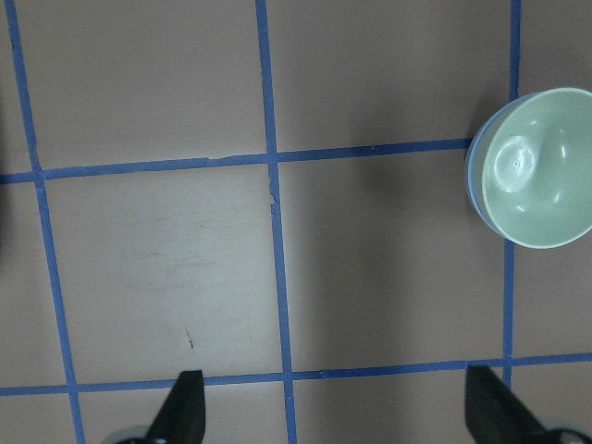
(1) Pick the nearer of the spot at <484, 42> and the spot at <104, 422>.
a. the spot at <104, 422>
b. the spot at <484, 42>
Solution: b. the spot at <484, 42>
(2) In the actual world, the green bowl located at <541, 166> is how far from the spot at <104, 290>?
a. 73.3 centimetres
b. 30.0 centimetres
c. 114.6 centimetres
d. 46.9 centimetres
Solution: d. 46.9 centimetres
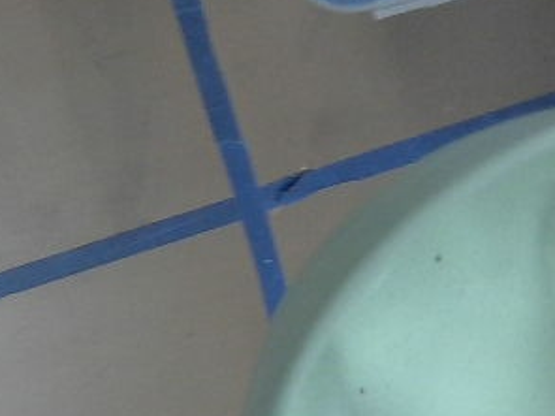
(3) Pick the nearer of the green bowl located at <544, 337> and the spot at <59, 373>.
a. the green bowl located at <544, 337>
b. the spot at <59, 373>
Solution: a. the green bowl located at <544, 337>
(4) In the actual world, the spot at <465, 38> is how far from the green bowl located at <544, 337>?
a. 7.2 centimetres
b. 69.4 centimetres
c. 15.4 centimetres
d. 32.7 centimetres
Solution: c. 15.4 centimetres
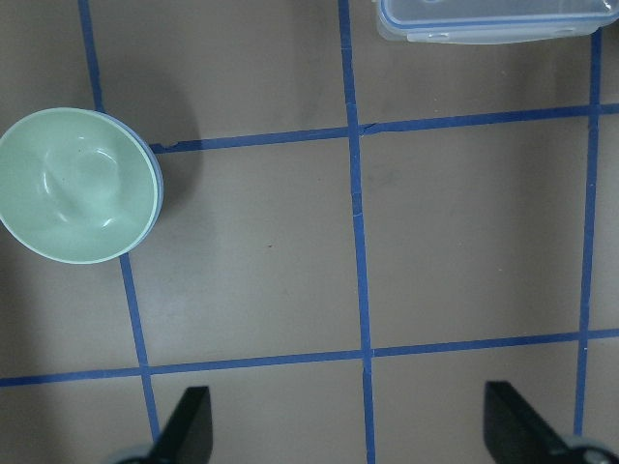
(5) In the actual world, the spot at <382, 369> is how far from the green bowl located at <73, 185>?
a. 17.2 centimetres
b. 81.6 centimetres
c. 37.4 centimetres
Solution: c. 37.4 centimetres
